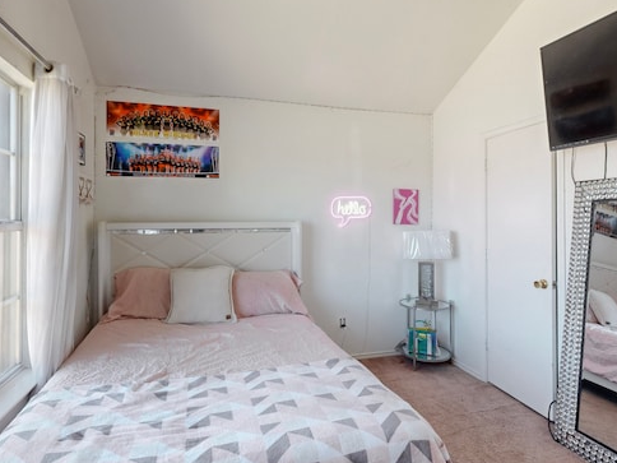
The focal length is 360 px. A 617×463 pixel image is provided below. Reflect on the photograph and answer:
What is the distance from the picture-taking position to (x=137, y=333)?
2.24 m

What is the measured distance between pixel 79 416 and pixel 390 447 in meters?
1.09

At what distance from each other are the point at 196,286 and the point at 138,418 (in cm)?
132

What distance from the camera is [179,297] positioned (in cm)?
254

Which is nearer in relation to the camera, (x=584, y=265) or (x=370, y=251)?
(x=584, y=265)

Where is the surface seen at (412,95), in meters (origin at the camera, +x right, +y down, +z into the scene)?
(0.97, -1.28, 3.32)

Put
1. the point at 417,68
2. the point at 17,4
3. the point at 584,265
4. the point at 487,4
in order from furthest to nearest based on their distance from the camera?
the point at 417,68
the point at 487,4
the point at 584,265
the point at 17,4

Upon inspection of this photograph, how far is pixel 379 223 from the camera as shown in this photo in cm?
348

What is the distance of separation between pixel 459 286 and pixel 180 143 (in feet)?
9.04

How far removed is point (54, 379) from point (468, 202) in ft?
10.2

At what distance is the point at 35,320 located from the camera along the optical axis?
1.70m

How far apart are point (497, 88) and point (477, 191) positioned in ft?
2.71

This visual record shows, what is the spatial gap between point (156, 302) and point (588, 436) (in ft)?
9.02

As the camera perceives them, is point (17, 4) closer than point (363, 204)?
Yes

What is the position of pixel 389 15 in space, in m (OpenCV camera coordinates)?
(0.59, -1.57, 2.56)

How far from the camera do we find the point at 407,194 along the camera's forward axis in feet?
11.6

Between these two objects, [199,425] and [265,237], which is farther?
[265,237]

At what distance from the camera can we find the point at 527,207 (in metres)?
2.61

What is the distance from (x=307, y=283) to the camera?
10.9 feet

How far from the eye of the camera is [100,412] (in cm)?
134

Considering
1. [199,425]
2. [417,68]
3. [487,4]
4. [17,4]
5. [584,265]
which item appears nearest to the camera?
[199,425]

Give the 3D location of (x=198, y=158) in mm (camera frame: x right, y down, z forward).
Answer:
(-934, -618, 3001)

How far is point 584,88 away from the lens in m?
1.98
